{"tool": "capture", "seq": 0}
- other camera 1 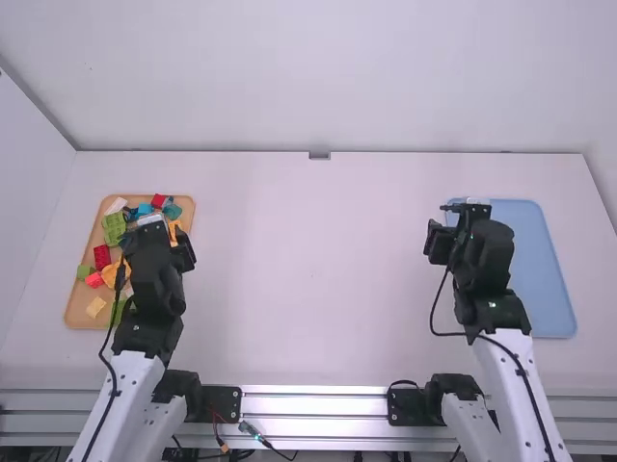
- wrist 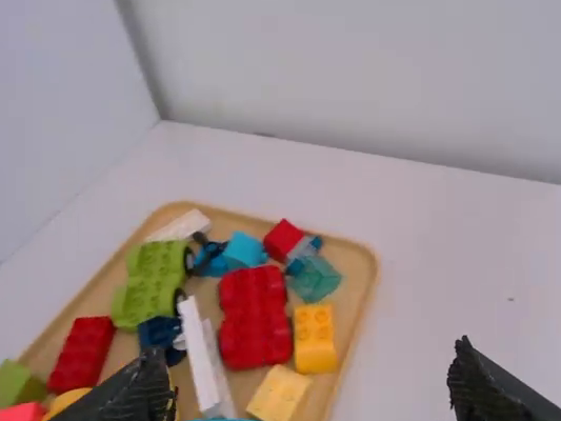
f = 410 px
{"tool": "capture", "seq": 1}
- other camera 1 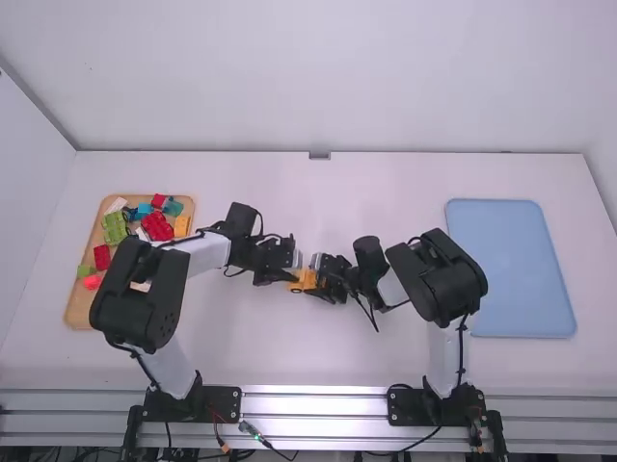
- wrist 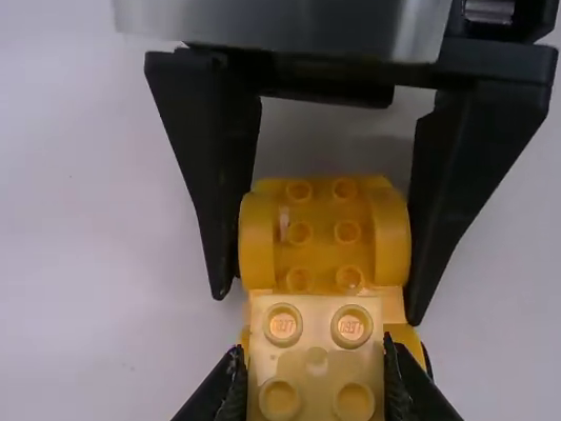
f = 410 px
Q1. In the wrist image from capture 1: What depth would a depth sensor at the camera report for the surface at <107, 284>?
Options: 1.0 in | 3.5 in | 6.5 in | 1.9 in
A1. 6.5 in

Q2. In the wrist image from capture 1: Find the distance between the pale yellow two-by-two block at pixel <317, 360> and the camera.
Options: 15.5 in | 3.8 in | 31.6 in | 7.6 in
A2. 3.8 in

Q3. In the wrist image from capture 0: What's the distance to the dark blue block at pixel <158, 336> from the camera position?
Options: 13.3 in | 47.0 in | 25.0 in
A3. 13.3 in

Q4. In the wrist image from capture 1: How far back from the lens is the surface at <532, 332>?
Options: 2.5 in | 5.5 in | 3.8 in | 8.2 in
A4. 5.5 in

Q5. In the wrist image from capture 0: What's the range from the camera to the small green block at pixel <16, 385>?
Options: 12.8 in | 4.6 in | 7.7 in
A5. 12.8 in

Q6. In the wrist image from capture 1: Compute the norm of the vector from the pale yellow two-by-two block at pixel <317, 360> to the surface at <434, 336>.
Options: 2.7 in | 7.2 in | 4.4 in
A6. 2.7 in

